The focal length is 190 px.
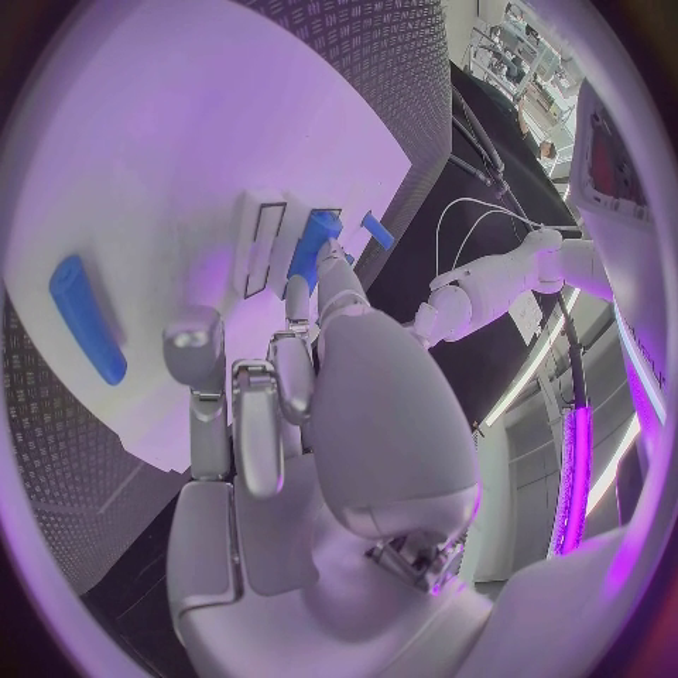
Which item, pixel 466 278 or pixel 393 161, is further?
pixel 466 278

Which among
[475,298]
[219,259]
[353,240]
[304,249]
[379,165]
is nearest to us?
[219,259]

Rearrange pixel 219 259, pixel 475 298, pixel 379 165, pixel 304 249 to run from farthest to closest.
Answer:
pixel 475 298, pixel 379 165, pixel 304 249, pixel 219 259

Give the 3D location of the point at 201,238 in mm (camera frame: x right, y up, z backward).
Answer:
(-63, 39, -74)

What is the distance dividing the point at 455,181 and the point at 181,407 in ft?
2.792

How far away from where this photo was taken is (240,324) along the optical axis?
0.149m

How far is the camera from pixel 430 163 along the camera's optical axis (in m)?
0.312

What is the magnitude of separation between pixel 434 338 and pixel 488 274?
156mm

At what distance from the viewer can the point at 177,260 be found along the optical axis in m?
0.069

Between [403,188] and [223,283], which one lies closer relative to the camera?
[223,283]

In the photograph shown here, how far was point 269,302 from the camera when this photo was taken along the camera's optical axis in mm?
169

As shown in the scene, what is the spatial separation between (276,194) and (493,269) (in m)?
0.411

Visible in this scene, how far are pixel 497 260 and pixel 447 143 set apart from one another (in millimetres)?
247

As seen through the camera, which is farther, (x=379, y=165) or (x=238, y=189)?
(x=379, y=165)

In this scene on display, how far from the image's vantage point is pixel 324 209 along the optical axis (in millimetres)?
113

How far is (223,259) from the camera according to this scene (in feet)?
0.310

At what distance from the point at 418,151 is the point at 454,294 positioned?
20.4cm

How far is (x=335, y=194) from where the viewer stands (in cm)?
14.4

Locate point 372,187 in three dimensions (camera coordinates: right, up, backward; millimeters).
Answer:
(44, 136, -187)

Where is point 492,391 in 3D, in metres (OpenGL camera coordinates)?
(1.028, -0.279, -0.955)

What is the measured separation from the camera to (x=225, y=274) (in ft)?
0.337

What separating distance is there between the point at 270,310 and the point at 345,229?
0.354 feet

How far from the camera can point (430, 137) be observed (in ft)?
0.717
